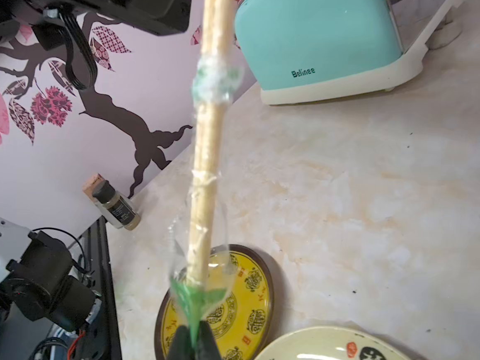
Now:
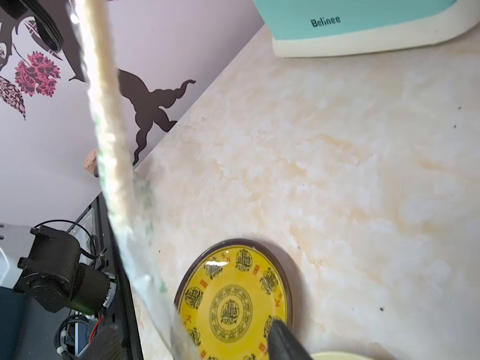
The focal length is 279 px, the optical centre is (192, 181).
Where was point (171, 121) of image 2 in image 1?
[167, 160]
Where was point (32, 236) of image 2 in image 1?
[28, 240]
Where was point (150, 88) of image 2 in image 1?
[151, 129]
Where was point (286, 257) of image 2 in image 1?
[269, 259]
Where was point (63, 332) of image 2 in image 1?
[38, 355]
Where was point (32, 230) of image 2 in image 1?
[30, 234]
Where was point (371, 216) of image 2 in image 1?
[344, 218]
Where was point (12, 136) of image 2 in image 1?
[17, 159]
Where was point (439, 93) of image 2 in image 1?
[395, 124]
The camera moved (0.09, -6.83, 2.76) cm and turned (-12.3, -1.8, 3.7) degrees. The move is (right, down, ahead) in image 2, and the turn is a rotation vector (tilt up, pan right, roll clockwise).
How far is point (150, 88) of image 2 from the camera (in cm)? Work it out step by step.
Same point in image 1: (151, 129)
Lens distortion: small, but non-square pixels can throw off triangulation
Depth ≈ 66.0 cm
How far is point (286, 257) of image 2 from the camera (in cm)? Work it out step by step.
Same point in image 1: (269, 259)
Lens distortion: small
With the camera's turn undone = (269, 259) rotated by (12.3, 1.8, -3.7) degrees = (279, 192)
Parallax in y = 192 - 257 = -65 px
Pixels from centre = 192 - 181 = 11 px
Depth = (focal length · move down - pixels from centre · move ahead) / parallax = (279 · (-6.83) - 11 · 2.76) / (-65) = (-1905.57 - 30.36) / (-65) = -1935.93 / (-65) = 29.8 cm
